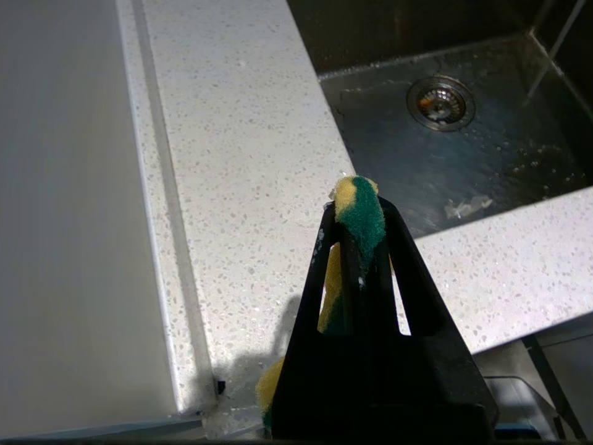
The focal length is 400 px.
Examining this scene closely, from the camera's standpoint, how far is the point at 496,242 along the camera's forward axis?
0.337 m

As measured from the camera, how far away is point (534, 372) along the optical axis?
97.9cm

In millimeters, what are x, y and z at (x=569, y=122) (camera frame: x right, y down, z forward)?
(464, -171, 651)

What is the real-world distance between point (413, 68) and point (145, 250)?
60.9cm

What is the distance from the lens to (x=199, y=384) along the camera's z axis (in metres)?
0.258

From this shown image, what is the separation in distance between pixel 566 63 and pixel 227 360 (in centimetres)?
74.9

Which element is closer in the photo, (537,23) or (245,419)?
(245,419)

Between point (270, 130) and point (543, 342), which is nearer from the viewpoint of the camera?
point (270, 130)

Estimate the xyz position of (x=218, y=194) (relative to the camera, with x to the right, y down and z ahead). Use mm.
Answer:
(-68, -25, 361)

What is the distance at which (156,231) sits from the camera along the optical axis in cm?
29.9

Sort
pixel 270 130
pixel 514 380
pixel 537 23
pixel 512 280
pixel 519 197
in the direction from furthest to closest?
pixel 514 380 → pixel 537 23 → pixel 519 197 → pixel 270 130 → pixel 512 280

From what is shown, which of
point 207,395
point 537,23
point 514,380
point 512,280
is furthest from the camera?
point 514,380

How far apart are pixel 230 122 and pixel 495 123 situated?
0.488 metres

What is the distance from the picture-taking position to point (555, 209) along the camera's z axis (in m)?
0.349

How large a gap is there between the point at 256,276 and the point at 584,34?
646 millimetres

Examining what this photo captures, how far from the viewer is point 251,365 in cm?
30.0

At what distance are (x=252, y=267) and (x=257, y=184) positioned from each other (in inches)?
3.10

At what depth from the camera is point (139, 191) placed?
30.3 centimetres

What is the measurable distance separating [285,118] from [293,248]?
0.446ft

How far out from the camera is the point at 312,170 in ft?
1.219

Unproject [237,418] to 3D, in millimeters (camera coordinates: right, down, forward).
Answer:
(-41, 138, 283)

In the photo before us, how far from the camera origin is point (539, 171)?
24.47 inches
